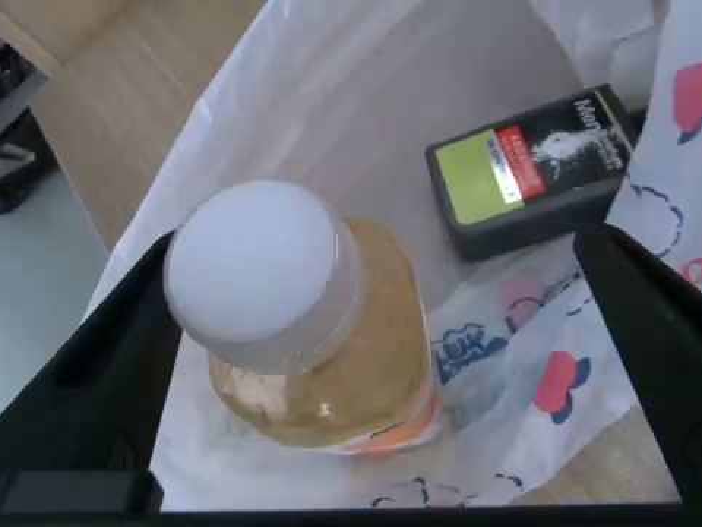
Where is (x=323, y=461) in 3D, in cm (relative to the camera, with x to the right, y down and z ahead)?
(-1.3, 9.2, 22.1)

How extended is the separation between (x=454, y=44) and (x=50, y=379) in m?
0.286

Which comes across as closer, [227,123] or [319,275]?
[319,275]

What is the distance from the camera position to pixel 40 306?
4.504 ft

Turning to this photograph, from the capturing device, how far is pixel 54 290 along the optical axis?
1380mm

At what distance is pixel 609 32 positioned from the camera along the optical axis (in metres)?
0.251

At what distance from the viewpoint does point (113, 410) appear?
0.247 ft

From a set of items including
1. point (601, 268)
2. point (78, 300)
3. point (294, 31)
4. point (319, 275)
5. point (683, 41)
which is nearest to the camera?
point (319, 275)

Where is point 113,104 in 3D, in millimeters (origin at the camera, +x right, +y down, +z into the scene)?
(-226, -151, 449)

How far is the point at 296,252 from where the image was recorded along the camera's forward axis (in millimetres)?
89

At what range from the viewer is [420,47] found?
28.3cm

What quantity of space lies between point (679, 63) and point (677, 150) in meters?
0.033

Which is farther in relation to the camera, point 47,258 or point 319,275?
point 47,258

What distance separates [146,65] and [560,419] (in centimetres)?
46.6

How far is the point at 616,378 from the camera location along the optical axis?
0.185 metres

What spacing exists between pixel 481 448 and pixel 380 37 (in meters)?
0.216

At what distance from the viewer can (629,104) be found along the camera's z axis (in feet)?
0.814

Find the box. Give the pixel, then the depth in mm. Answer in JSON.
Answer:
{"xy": [534, 167], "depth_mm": 237}

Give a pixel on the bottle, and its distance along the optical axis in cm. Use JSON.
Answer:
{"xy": [306, 344], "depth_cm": 9.3}
